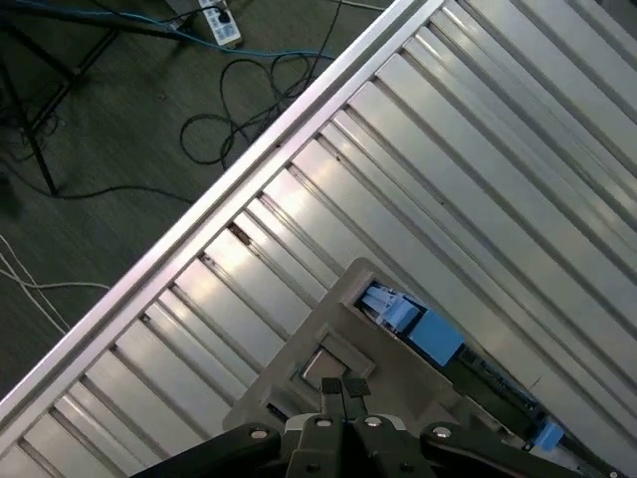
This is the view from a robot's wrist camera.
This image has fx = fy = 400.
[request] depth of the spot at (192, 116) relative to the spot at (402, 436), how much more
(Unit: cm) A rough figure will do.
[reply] 111 cm
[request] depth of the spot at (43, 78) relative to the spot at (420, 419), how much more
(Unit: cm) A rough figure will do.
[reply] 82 cm
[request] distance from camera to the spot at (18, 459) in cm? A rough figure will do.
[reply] 36 cm
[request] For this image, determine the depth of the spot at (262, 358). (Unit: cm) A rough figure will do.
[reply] 37 cm
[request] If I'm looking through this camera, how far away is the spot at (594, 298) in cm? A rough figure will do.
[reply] 39 cm
